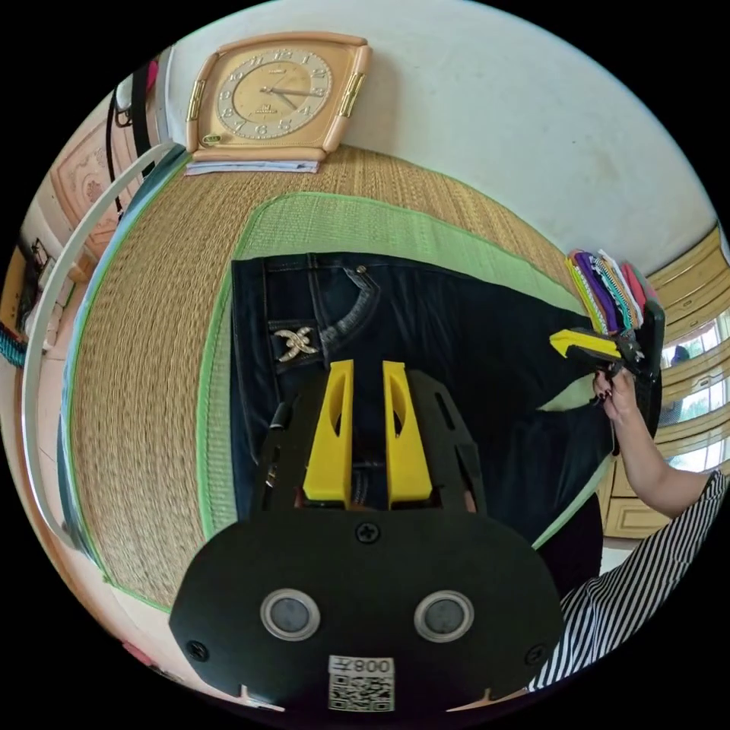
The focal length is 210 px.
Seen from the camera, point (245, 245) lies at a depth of 8 in.
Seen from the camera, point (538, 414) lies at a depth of 11 in.
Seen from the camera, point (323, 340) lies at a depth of 8 in.
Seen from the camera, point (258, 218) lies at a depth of 9 in.
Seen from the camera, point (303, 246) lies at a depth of 9 in.
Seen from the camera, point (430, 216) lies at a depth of 13 in.
